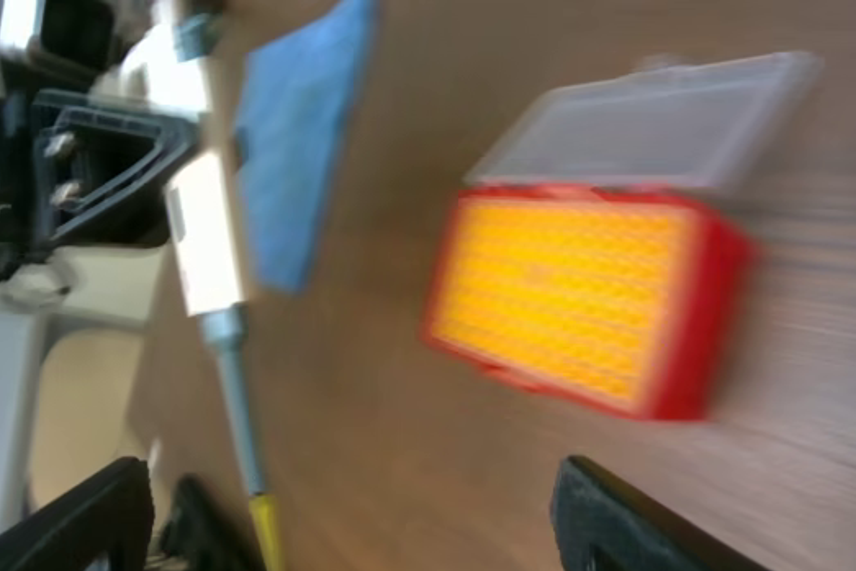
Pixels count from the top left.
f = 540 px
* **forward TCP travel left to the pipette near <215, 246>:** 138 millimeters
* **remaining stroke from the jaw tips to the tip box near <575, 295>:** 135 millimeters
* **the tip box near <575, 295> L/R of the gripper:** Right
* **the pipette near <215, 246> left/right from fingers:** 61 millimeters left
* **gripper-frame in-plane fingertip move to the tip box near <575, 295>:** 95 millimeters right, 36 millimeters down
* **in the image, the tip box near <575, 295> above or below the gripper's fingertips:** Above
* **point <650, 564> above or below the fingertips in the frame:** Below
